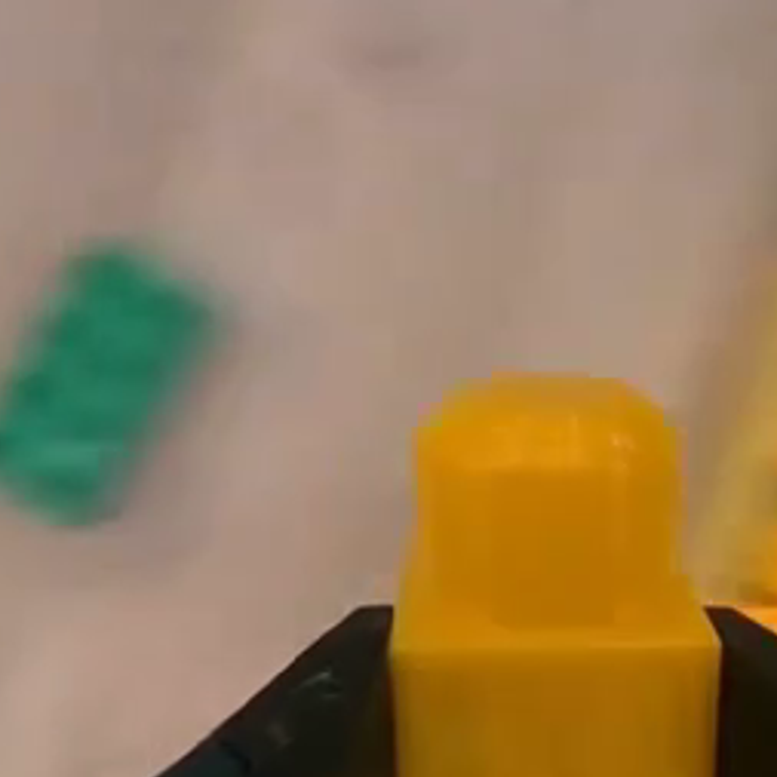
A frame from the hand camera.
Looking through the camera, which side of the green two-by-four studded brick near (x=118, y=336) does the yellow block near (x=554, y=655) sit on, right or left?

right

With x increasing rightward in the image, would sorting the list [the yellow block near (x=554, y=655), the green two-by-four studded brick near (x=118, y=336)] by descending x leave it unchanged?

yes

